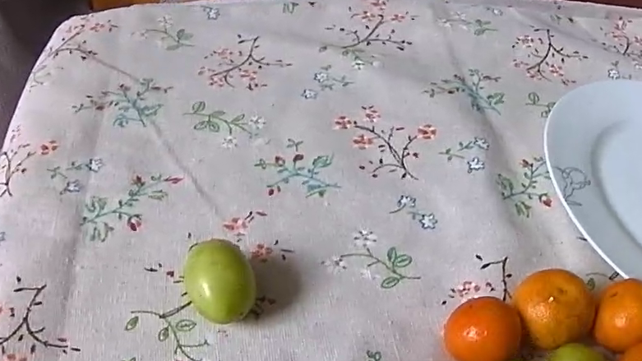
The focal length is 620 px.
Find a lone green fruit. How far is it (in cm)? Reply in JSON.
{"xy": [219, 280], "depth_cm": 22.9}
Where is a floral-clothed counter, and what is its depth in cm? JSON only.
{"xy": [342, 126], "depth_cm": 33.4}
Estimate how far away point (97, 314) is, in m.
0.237
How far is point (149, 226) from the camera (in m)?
0.273
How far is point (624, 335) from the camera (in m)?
0.230
